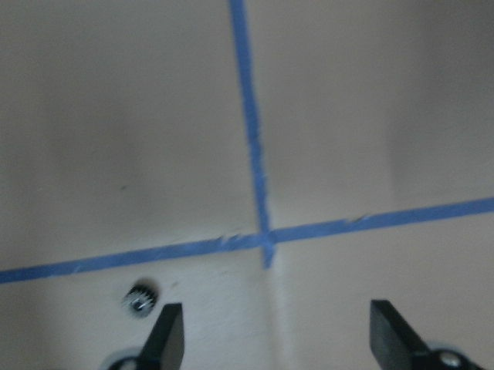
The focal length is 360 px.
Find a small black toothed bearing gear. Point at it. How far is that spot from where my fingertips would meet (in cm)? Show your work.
Where the fingertips would meet: pixel (274, 314), depth ≈ 16.0 cm
Small black toothed bearing gear: pixel (140, 301), depth ≈ 26.3 cm
Forward = object depth - fingertip depth = 26.3 - 16.0 = 10.3 cm
Right of the fingertips ≈ -9.1 cm
Down from the fingertips ≈ 2.7 cm
Straight-line distance = √(forward² + right² + down²) = √(10.3² + (-9.1)² + 2.7²) = 14.0 cm
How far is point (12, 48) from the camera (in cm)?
23.5
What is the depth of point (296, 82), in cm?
22.9
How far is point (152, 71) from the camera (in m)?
0.232
